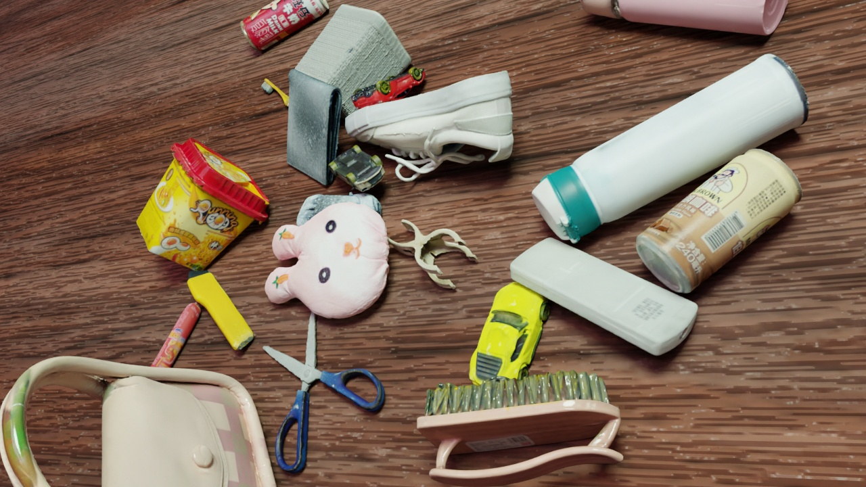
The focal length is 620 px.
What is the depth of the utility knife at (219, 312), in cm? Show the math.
Edge pixels: (191, 270), (245, 346)
Actual size parallel to the image plane ≈ 10.5 cm
Size in pixels = √((245 - 191)² + (346 - 270)²) = 93 px
Depth = focal length · actual size / size in pixels = 620 · 10.5 / 93 = 70.0 cm
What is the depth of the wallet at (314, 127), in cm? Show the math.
Edge pixels: (316, 79), (312, 178)
Actual size parallel to the image plane ≈ 12.1 cm
Size in pixels = √((316 - 312)² + (178 - 79)²) = 99 px
Depth = focal length · actual size / size in pixels = 620 · 12.1 / 99 = 75.8 cm
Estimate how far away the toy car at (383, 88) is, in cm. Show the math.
Edge pixels: (353, 104), (425, 75)
Actual size parallel to the image plane ≈ 9.4 cm
Size in pixels = √((425 - 353)² + (104 - 75)²) = 78 px
Depth = focal length · actual size / size in pixels = 620 · 9.4 / 78 = 74.7 cm
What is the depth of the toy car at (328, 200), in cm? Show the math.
Edge pixels: (297, 215), (381, 204)
Actual size parallel to the image plane ≈ 9.5 cm
Size in pixels = √((381 - 297)² + (215 - 204)²) = 85 px
Depth = focal length · actual size / size in pixels = 620 · 9.5 / 85 = 69.3 cm
